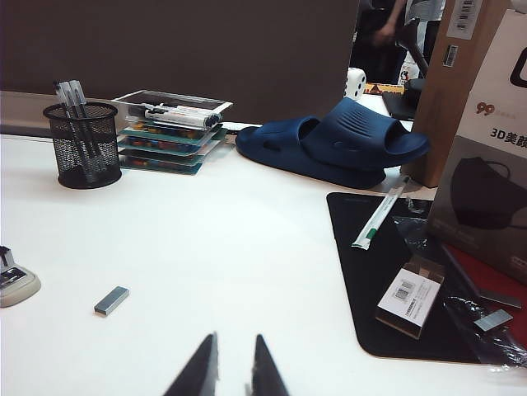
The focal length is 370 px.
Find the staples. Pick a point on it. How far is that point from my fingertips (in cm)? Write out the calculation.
Where the fingertips would meet: pixel (233, 342), depth: about 9.6 cm
Staples: pixel (111, 300), depth: about 32.5 cm
Forward = object depth - fingertip depth = 32.5 - 9.6 = 22.9 cm
Right of the fingertips: about -12.6 cm
Down from the fingertips: about 5.2 cm
Distance = sqrt(forward^2 + right^2 + down^2) = sqrt(22.9^2 + (-12.6)^2 + 5.2^2) = 26.6 cm
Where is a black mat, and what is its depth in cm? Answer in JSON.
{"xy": [362, 271], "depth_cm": 38.7}
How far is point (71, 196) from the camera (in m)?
0.49
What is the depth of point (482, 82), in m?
0.37
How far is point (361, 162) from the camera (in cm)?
55.3
